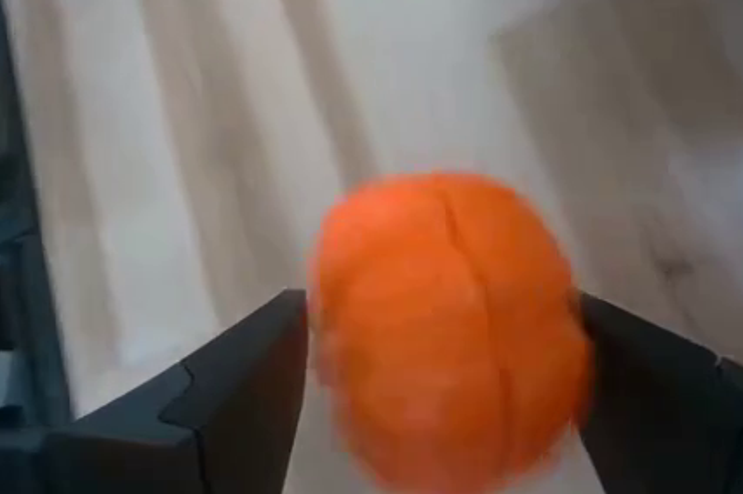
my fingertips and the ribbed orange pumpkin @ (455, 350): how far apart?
1.1 in
